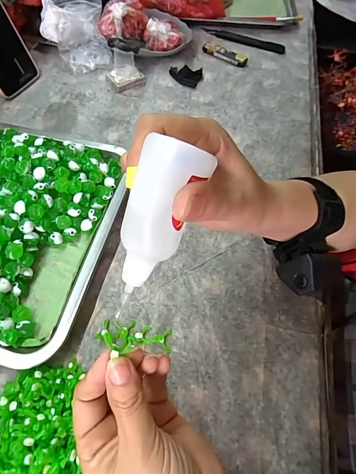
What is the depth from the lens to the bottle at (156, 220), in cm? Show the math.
Edges: (197, 147), (115, 318)
Real size across the view ≈ 9.5 cm
Apparent size = √((197 − 115)² + (318 − 147)²) = 190 px
Focal length ≈ 310 px
Depth = focal length × real size ÷ apparent size = 310 × 9.5 ÷ 190 = 15.5 cm
